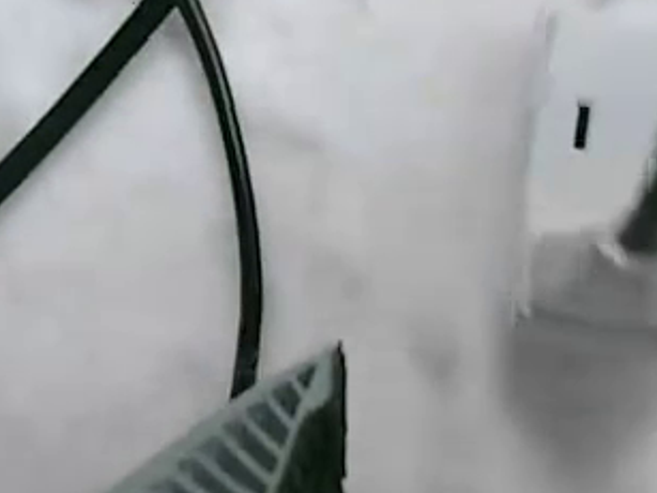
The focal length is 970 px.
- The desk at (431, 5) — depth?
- Roughly 0.148 m from the viewpoint.
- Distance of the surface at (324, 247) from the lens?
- Looks like 0.155 m.
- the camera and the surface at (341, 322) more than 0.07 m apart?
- yes
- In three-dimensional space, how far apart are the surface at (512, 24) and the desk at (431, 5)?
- About 0.013 m, straight-line.
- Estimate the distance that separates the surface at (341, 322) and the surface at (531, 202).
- 0.036 m
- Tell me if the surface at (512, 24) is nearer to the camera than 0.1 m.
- no
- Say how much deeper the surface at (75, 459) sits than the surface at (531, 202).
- Close to 0.025 m.
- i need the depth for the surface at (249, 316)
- 0.156 m, roughly.
